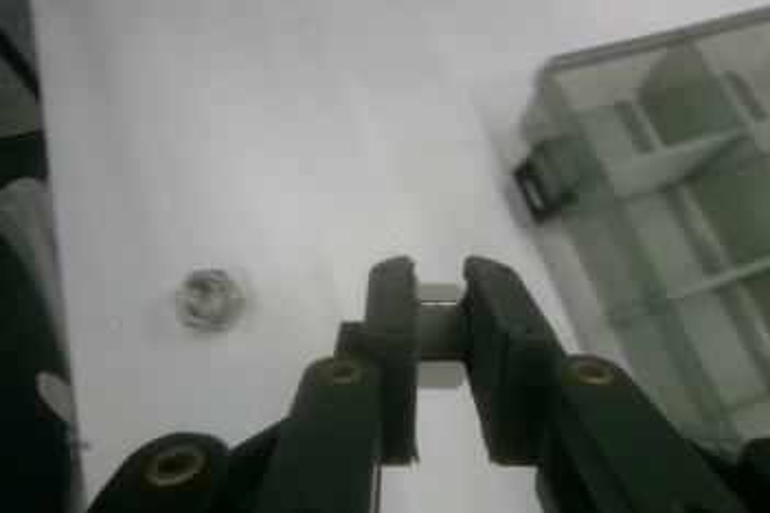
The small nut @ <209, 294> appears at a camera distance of 0.18 metres.
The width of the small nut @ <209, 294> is 0.02 metres.
